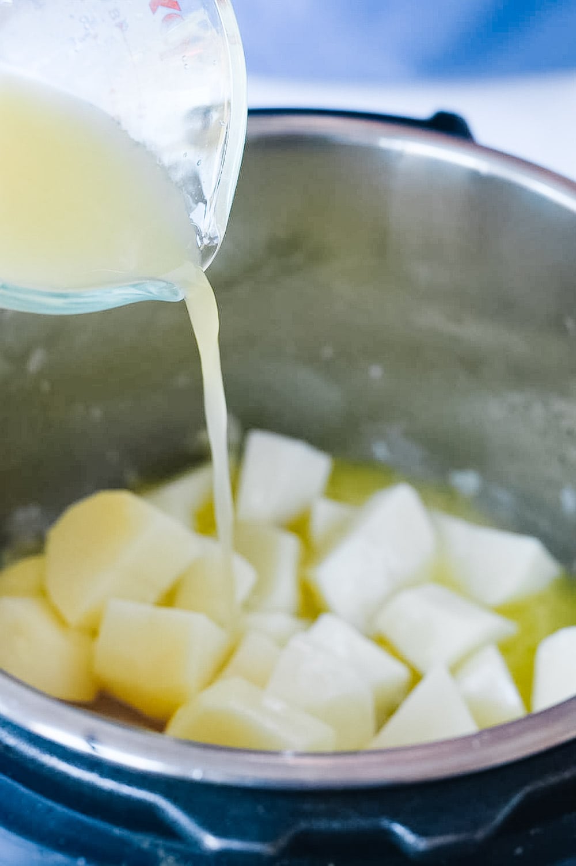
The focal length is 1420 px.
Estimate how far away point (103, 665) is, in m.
0.469
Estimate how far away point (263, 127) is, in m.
0.488
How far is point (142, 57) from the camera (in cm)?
38.4
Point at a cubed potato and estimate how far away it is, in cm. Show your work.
Location: (249, 720)
Opposite edges: (178, 710), (334, 734)
Span in the image = √((334 - 178)² + (734 - 710)²) = 158 px
Actual span ≈ 4.5 cm
Distance = focal length · actual span / span in the image = 1420 · 4.5 / 158 = 40.4 cm
